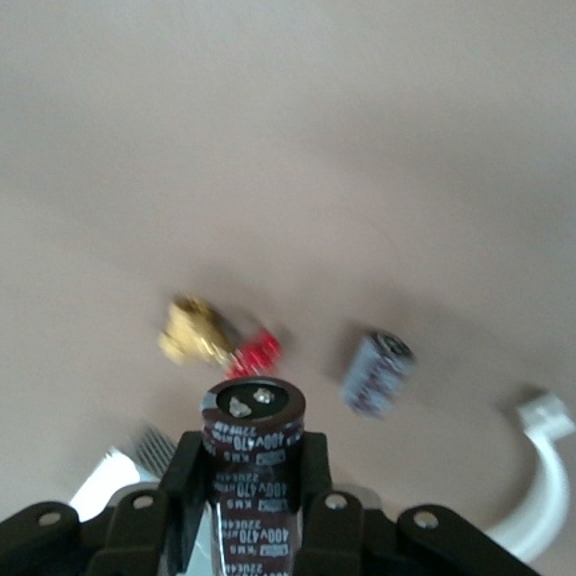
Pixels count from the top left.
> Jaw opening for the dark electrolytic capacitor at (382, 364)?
It's about 3.2 centimetres across.
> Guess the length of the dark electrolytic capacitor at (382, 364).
Maybe 5.2 centimetres.
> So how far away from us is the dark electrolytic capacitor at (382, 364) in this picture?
Roughly 31.0 centimetres from the viewpoint.
